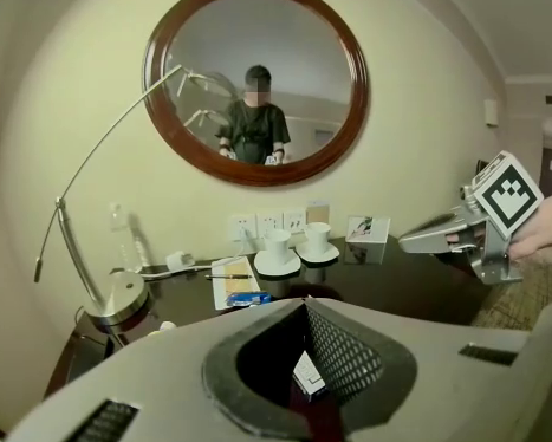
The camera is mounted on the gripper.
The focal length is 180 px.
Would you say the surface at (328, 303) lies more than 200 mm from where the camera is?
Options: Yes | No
No
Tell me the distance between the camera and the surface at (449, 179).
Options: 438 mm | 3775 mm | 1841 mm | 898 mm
898 mm
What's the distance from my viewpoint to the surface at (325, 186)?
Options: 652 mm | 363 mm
652 mm
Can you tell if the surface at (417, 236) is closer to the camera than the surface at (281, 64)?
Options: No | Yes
Yes
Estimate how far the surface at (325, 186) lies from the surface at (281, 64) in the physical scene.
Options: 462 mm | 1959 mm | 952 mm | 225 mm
462 mm
